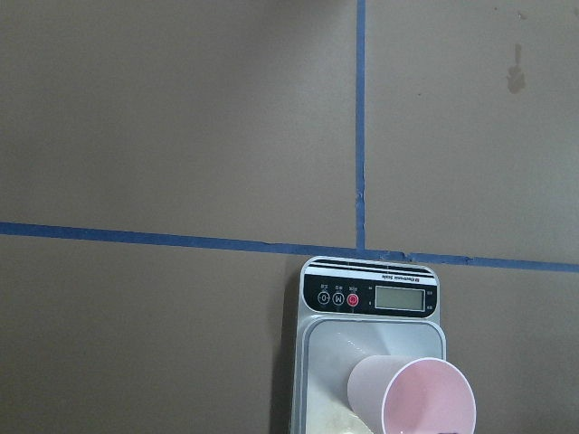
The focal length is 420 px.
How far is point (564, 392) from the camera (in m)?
0.475
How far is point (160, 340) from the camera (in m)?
0.369
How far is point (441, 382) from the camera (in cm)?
33.0
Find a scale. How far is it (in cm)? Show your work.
Pixel: (363, 309)
Endpoints: (296, 344), (445, 352)
Size in the image = √((445 - 296)² + (352 - 344)²) = 149 px
Physical size ≈ 14.6 cm
Depth = focal length × physical size / size in the image = 420 × 14.6 / 149 = 41.2 cm
